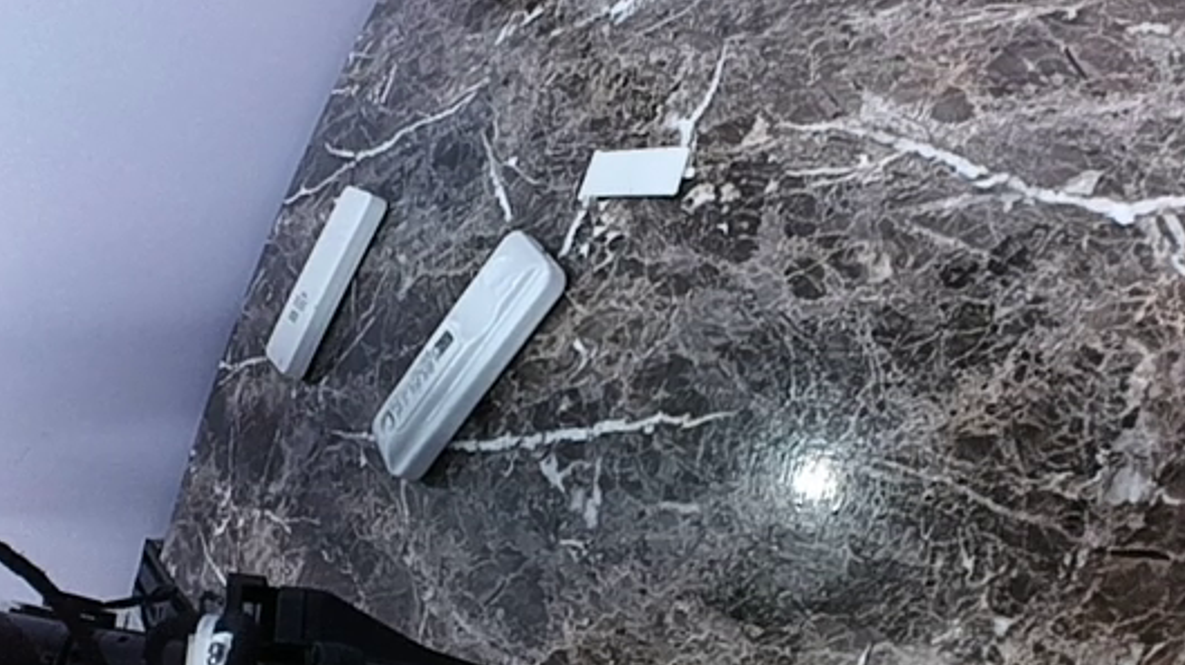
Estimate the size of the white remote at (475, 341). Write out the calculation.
Physical size ≈ 12.8 cm
Edge pixels: (385, 459), (543, 253)
Size in pixels = √((543 - 385)² + (459 - 253)²) = 260 px
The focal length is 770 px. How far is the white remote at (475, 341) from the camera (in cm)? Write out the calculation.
Distance from the camera = focal length × physical size / size in pixels = 770 × 12.8 / 260 = 37.9 cm
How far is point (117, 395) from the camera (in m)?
0.619
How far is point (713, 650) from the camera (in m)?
0.242
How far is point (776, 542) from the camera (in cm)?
24.0
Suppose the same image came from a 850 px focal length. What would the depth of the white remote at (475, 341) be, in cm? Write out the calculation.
Distance from the camera = focal length × physical size / size in pixels = 850 × 12.8 / 260 = 41.8 cm
